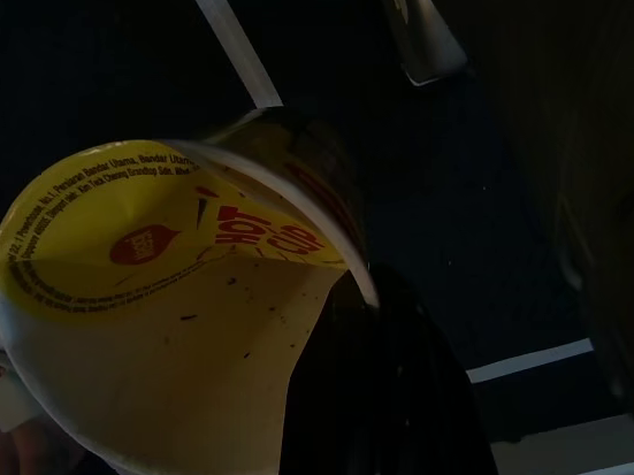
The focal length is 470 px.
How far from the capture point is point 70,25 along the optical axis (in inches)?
19.81

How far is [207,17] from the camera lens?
1.578 ft

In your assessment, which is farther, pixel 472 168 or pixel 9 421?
pixel 9 421

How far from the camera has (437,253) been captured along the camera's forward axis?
0.57 metres

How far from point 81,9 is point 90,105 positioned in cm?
9.9

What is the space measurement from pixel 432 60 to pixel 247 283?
0.37m

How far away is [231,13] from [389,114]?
0.19 metres

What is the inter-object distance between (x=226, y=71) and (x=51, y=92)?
206 mm

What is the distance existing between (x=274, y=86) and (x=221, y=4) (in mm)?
95

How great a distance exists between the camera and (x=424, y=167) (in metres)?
0.52

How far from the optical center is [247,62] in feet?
1.63

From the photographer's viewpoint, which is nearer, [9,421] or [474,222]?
[474,222]

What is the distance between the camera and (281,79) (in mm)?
499

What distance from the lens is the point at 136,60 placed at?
51.0cm

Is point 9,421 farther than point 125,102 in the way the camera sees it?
Yes

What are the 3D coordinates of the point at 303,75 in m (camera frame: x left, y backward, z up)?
(0.014, -0.493, 0.171)

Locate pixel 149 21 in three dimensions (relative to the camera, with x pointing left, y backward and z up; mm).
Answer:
(174, -490, 225)

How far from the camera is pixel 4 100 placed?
55.2 centimetres

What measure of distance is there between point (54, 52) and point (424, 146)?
0.41 metres

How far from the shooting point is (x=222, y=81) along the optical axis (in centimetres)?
50.8

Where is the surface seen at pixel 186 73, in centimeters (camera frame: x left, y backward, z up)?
(14.0, -50.9, 17.8)
